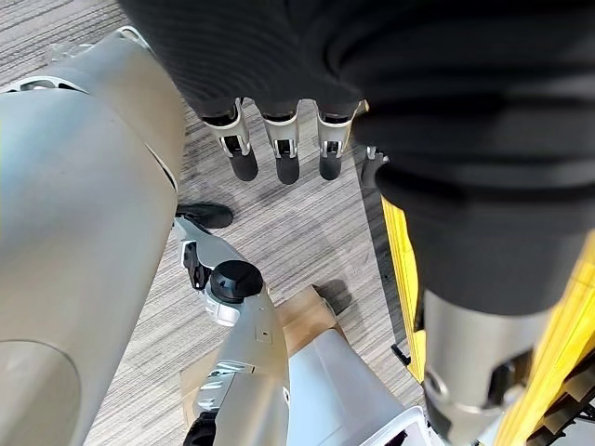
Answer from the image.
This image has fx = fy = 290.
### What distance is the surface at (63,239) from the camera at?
The surface at (63,239) sits about 5.4 in away.

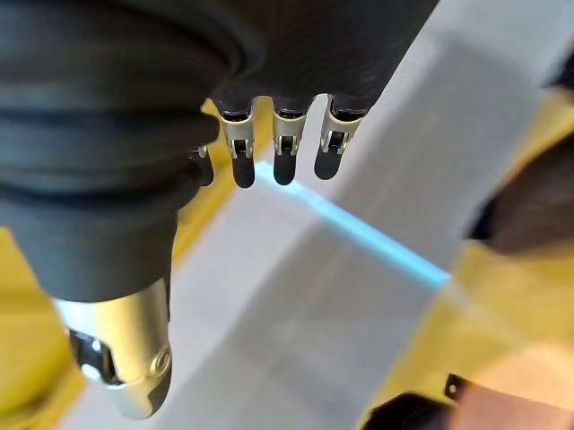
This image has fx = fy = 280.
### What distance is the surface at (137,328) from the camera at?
The surface at (137,328) sits about 2.8 in away.

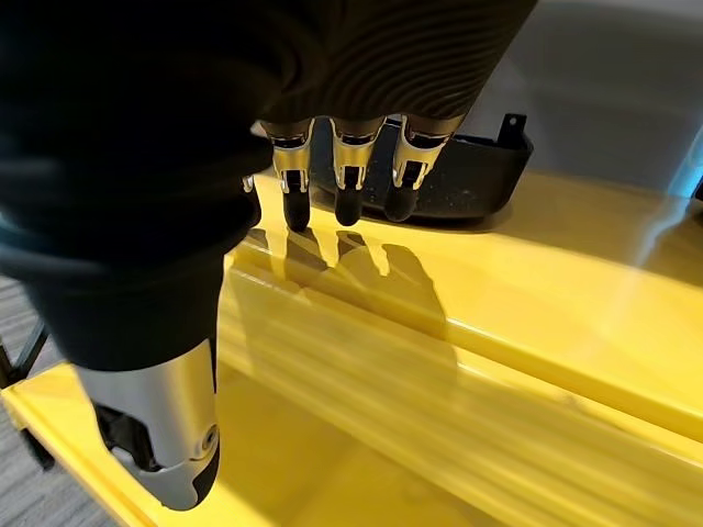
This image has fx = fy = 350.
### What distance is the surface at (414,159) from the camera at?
The surface at (414,159) sits about 5.5 in away.

